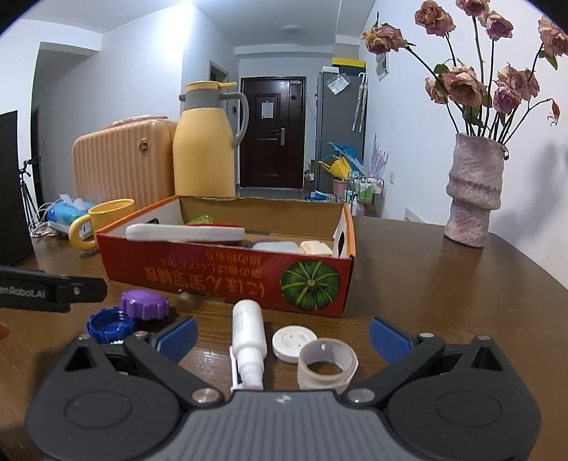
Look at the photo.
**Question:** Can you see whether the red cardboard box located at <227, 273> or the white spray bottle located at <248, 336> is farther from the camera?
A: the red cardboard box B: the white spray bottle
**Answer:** A

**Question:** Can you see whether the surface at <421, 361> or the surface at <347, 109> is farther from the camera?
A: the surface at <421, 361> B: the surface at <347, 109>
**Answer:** B

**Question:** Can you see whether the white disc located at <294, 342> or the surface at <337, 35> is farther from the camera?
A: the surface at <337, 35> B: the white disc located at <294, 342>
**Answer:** A

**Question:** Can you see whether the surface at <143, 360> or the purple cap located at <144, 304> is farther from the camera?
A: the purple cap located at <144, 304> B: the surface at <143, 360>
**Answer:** A

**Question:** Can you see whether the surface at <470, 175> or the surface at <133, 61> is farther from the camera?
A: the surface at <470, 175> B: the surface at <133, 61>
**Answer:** B

